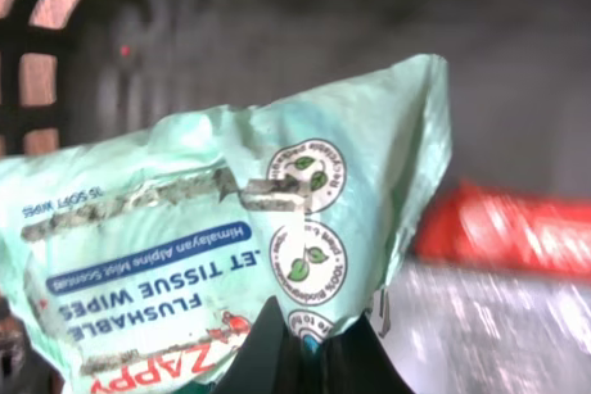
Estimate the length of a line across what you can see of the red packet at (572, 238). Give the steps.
Real span ~ 2.9 cm
Endpoints: (568, 276), (578, 201)
Apparent span = sqrt((578 - 568)**2 + (276 - 201)**2) = 76 px
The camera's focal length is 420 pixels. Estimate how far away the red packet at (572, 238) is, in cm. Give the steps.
Distance = focal length * real span / apparent span = 420 * 2.9 / 76 = 16.0 cm
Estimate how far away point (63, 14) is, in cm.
15.1
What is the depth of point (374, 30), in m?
0.152
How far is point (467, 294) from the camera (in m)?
0.163
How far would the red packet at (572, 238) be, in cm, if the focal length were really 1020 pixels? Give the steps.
Distance = focal length * real span / apparent span = 1020 * 2.9 / 76 = 38.9 cm
